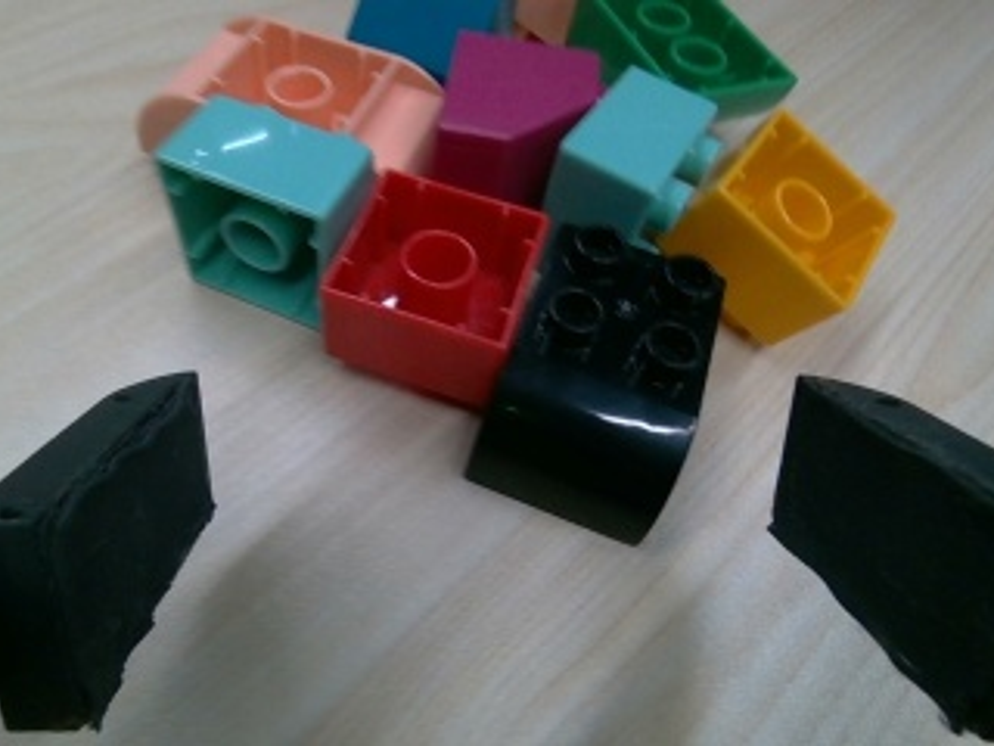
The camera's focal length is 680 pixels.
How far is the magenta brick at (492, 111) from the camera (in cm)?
12.9
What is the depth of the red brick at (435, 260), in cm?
12.1
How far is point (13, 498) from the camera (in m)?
0.060
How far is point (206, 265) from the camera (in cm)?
13.7
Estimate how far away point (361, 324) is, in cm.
11.4
